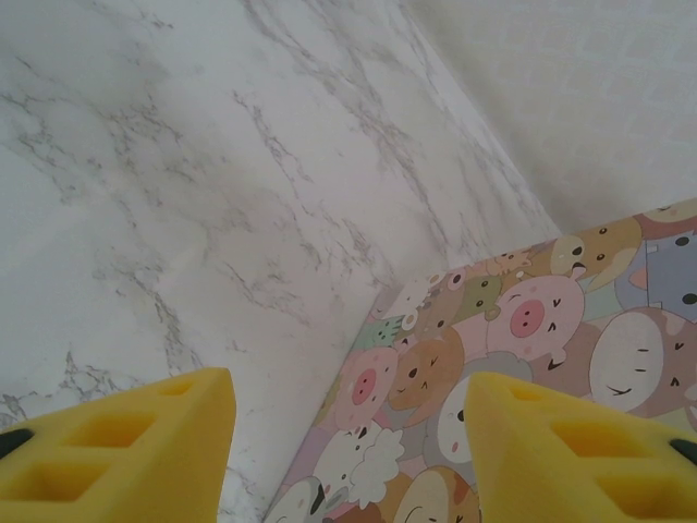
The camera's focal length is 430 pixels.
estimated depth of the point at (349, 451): 26 cm
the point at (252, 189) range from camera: 33 cm
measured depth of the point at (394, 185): 44 cm
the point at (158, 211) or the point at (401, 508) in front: The point at (401, 508)
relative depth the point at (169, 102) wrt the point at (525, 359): 9 cm
